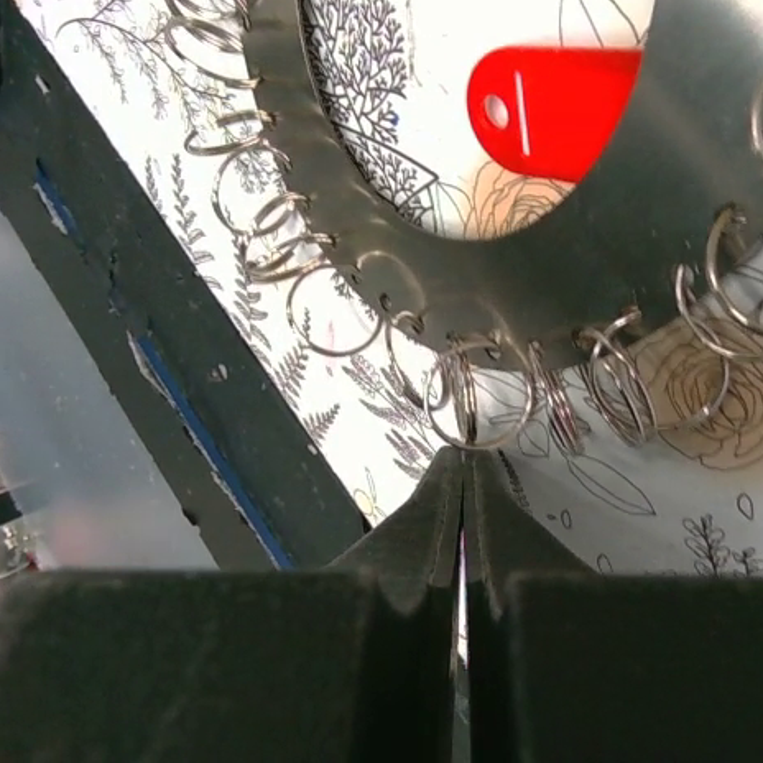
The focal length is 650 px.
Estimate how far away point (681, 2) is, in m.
0.087
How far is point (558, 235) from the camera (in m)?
0.114
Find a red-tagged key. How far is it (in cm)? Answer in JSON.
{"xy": [545, 106], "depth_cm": 10.7}
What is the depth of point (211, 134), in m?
0.185
